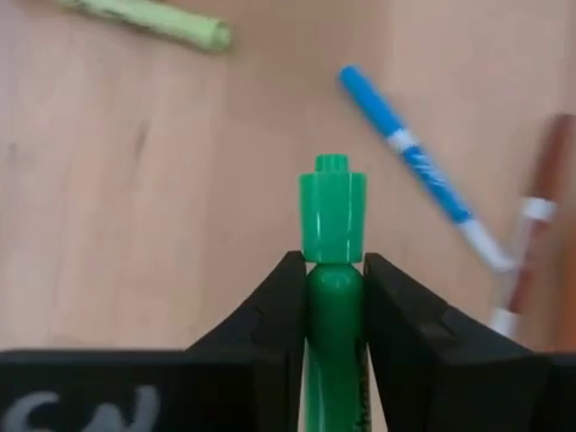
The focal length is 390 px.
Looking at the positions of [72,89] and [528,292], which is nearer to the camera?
[528,292]

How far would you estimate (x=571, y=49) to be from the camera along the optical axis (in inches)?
8.27

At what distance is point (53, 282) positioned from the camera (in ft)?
0.79

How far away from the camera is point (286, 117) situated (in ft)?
0.76

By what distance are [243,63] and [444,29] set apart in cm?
12.0

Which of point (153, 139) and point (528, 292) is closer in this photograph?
point (528, 292)

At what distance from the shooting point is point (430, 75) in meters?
0.22

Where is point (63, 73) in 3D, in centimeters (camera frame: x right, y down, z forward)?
(-14.7, -9.3, 25.5)

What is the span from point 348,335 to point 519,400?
5.4 cm

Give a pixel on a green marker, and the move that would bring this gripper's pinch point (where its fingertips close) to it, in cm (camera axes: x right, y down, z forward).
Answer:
(333,216), offset (-0.1, -1.9, -1.0)

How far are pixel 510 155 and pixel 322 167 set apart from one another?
0.505 ft

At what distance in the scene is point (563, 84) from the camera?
20.9cm

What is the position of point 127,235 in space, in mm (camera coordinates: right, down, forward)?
(-97, 12, 236)

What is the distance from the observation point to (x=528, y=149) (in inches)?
8.21

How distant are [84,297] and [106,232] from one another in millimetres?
41

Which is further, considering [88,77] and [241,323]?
[88,77]

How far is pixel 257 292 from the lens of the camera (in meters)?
0.08

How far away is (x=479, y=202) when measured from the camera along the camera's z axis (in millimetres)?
209
